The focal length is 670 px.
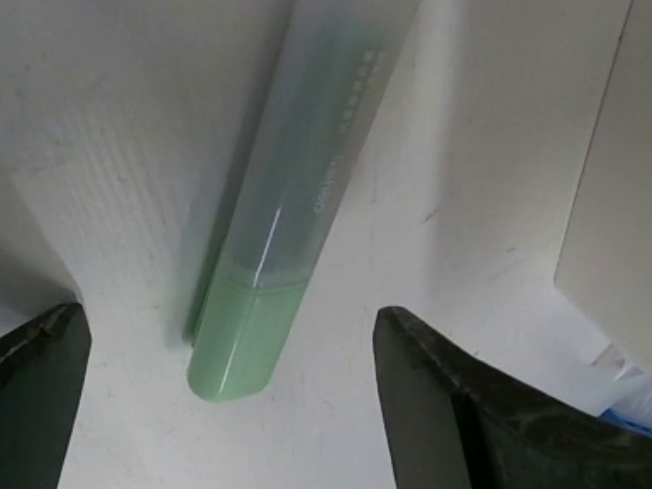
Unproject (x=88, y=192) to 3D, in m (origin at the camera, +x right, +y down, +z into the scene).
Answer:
(-0.045, -0.010, 0.123)

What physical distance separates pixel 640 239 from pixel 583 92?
0.160 feet

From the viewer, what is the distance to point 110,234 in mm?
133

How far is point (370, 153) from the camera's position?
0.16 meters

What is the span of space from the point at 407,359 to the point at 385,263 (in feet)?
0.28

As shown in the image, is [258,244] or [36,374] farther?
[258,244]

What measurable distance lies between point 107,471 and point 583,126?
0.18 meters

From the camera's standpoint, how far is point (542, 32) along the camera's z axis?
16.6 cm

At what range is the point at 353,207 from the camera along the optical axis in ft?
0.56

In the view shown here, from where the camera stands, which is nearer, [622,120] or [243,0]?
[243,0]

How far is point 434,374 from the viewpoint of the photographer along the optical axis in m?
0.10

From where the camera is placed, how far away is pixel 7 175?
111 mm

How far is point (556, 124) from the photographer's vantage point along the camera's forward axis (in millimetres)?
198

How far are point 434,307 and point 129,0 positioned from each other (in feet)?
0.54

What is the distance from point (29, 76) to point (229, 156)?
0.05 metres

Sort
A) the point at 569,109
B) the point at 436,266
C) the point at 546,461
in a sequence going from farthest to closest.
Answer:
the point at 436,266 > the point at 569,109 > the point at 546,461

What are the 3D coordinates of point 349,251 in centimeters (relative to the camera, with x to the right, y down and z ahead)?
(0.6, 0.2, 18.5)

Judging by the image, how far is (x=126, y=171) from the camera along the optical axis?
0.12 meters

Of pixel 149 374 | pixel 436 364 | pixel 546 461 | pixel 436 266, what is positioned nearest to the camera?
pixel 546 461

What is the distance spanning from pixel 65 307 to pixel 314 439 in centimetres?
15.1

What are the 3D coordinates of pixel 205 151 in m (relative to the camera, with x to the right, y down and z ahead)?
(-0.024, -0.019, 0.133)

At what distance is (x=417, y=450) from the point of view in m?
0.11

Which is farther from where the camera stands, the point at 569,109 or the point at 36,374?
the point at 569,109
